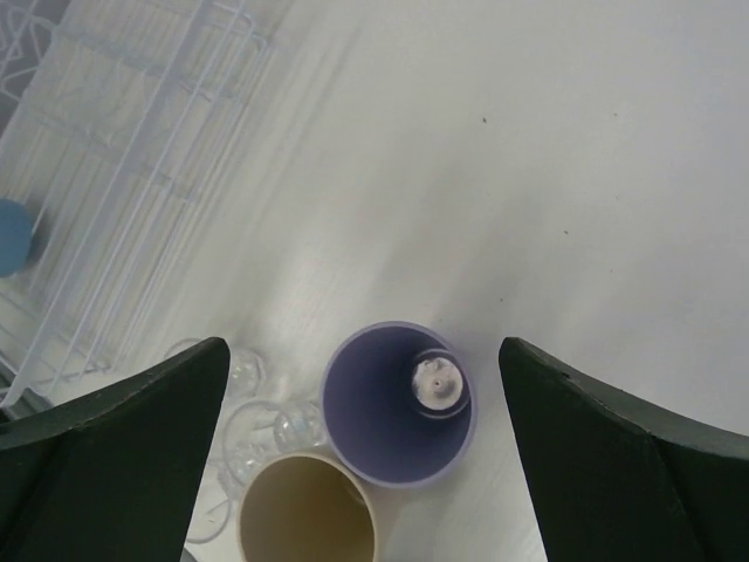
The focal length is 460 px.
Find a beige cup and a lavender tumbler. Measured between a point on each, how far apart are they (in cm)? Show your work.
Beige cup: pixel (306, 509), depth: about 30.8 cm
Lavender tumbler: pixel (399, 438), depth: about 30.1 cm
Difference across the image: about 8.1 cm
Depth difference = 30.8 - 30.1 = 0.7 cm
Distance = sqrt(difference across the image^2 + depth difference^2) = sqrt(8.1^2 + 0.7^2) = 8.1 cm
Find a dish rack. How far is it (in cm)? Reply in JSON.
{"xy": [121, 135], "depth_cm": 50.3}
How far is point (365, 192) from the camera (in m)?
0.403
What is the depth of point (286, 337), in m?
0.410
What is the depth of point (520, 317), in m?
0.351
